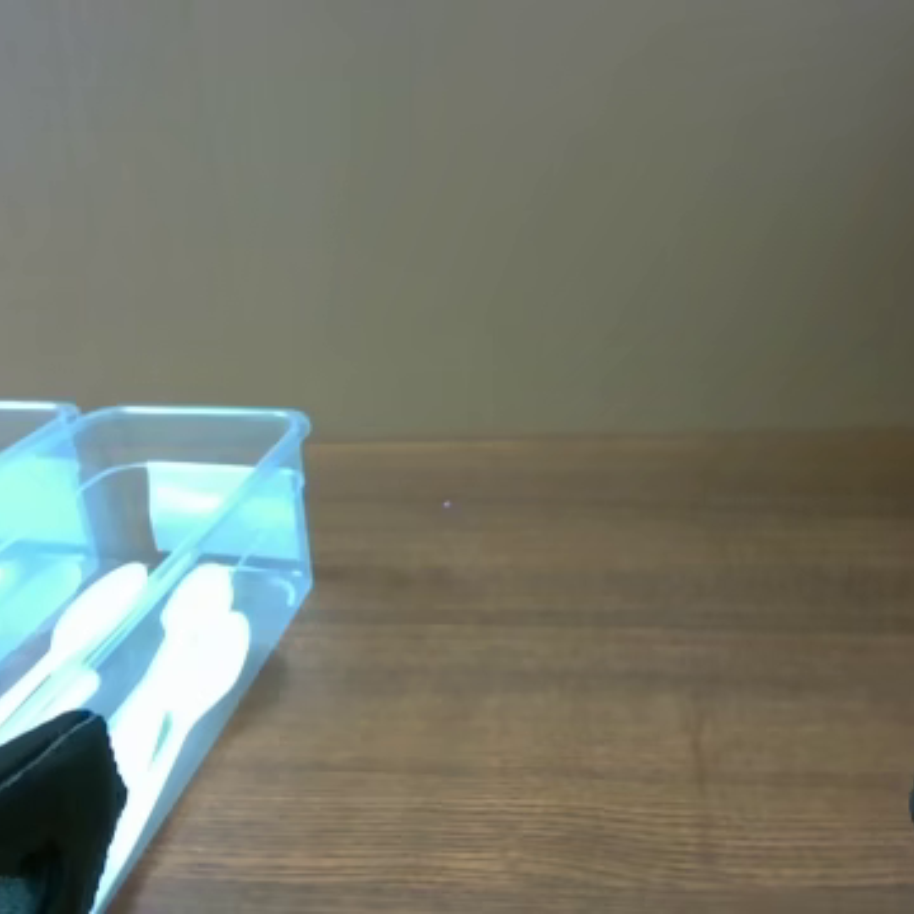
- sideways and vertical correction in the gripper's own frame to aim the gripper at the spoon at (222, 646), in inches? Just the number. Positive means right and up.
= -5, -7
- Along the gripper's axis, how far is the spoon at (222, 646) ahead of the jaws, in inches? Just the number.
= 9
